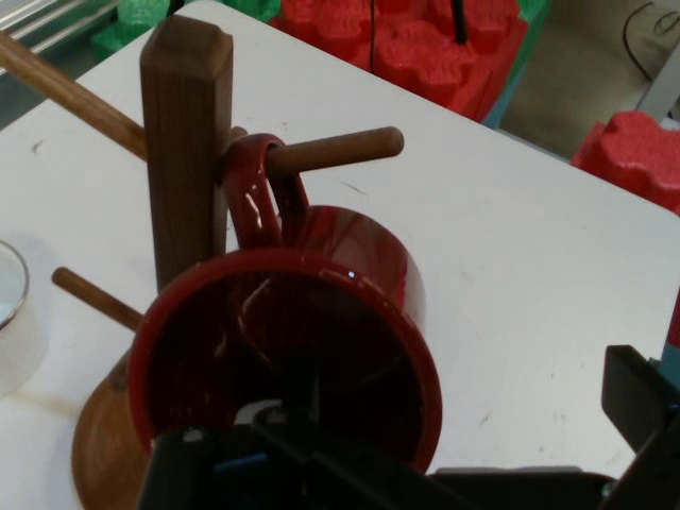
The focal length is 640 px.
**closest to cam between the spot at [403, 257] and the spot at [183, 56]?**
the spot at [183, 56]

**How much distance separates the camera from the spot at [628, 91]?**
1770 millimetres

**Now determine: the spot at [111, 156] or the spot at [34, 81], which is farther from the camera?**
the spot at [111, 156]

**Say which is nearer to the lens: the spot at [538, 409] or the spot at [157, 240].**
the spot at [157, 240]

